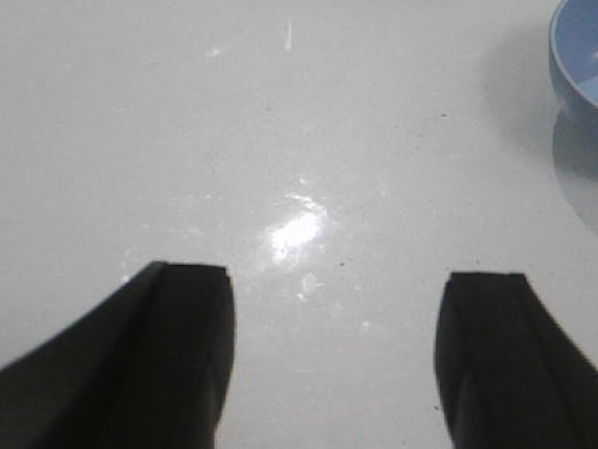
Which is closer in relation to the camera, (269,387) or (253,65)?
(269,387)

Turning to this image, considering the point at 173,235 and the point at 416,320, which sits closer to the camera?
the point at 416,320

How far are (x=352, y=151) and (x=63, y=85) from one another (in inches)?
7.64

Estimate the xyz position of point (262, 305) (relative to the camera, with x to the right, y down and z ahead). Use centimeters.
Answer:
(-1.8, 4.1, 36.8)

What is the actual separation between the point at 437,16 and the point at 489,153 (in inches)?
4.77

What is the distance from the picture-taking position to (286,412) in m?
0.34

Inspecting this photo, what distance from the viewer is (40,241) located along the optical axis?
39.8cm

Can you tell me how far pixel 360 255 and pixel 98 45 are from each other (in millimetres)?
239

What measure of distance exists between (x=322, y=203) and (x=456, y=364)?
297mm

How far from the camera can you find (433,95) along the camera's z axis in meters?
0.44

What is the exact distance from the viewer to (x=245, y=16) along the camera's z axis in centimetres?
48.4

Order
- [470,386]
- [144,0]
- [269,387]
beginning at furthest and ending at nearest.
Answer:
[144,0], [269,387], [470,386]

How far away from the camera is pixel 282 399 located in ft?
1.12

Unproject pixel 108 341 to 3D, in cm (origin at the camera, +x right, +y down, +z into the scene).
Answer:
(-2.4, 1.5, 9.3)

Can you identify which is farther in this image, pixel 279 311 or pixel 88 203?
pixel 88 203

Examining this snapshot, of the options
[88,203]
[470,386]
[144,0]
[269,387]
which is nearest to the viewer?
[470,386]

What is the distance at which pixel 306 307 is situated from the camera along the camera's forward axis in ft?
1.20

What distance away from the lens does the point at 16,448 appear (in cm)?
7.1

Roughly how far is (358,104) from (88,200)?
0.558 feet

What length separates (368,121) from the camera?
1.403ft

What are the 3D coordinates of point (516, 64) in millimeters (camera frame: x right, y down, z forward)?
(142, -104, 446)

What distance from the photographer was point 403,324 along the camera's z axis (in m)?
0.36

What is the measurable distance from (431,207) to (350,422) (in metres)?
0.12
